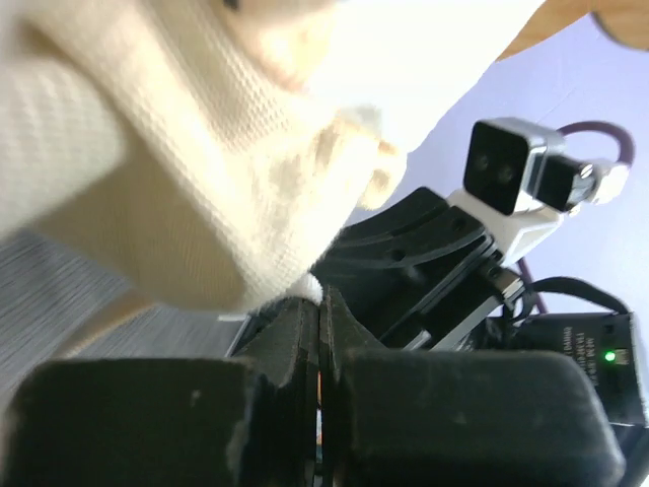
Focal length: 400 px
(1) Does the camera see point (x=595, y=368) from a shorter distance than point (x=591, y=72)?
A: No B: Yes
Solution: B: Yes
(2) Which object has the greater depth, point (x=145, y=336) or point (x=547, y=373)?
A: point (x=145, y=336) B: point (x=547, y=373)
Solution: A: point (x=145, y=336)
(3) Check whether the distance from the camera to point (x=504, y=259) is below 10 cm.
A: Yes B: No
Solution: B: No
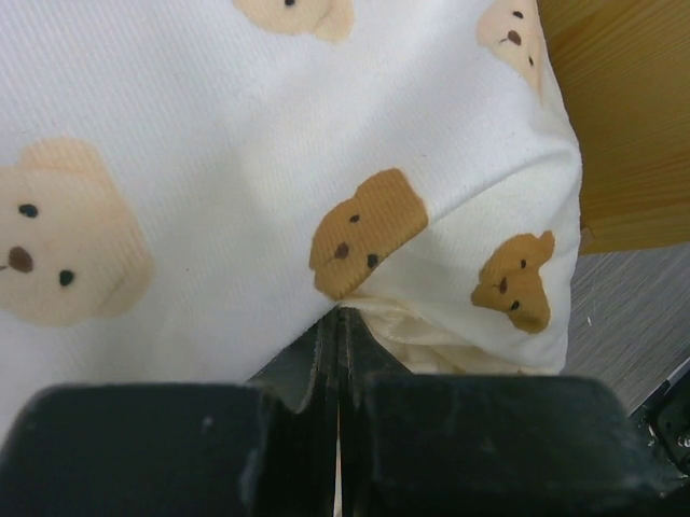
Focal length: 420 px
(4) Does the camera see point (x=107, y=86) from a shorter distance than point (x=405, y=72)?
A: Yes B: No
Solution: A: Yes
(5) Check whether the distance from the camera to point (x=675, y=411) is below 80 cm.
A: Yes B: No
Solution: A: Yes
